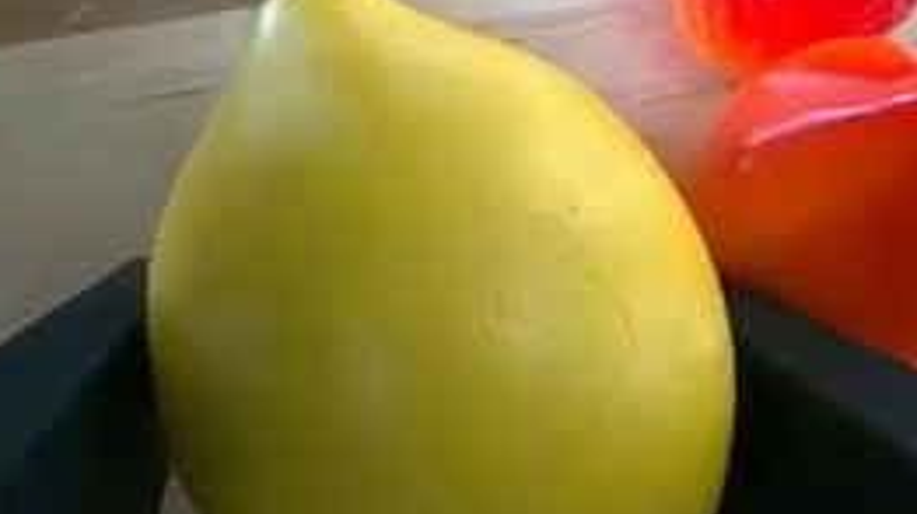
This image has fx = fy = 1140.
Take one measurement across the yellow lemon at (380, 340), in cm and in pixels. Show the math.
Real size ≈ 4.4 cm
Endpoints: (157, 240), (715, 492)
Apparent size = sqrt((715 - 157)^2 + (492 - 240)^2) = 612 px
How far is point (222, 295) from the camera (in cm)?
8.1
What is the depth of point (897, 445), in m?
0.067
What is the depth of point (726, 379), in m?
0.082
